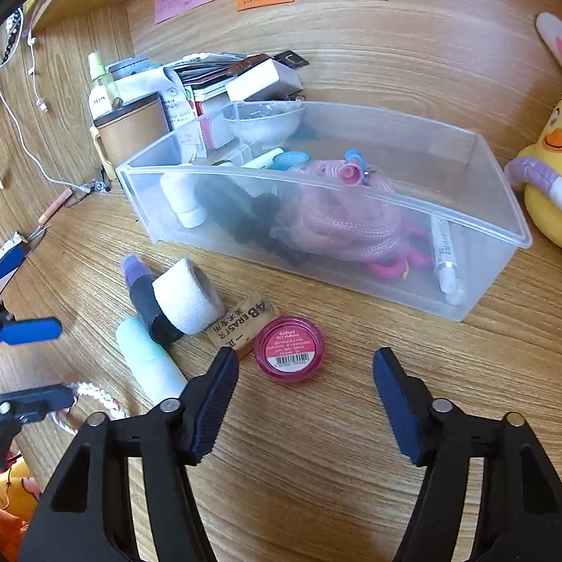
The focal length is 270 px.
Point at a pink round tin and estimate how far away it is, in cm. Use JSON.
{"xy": [288, 349], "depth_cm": 13.1}
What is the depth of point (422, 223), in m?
0.105
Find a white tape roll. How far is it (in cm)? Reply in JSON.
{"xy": [186, 298], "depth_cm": 12.4}
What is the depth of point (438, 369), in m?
0.128
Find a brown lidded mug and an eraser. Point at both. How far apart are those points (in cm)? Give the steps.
Brown lidded mug: pixel (129, 128), depth ≈ 21.3 cm
Eraser: pixel (242, 322), depth ≈ 14.2 cm
Offset in the image plane ≈ 25.5 cm
Depth offset = 21.3 − 14.2 = 7.1 cm
Distance = √(offset in the image plane² + depth offset²) = √(25.5² + 7.1²) = 26.5 cm
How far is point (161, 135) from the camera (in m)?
0.251
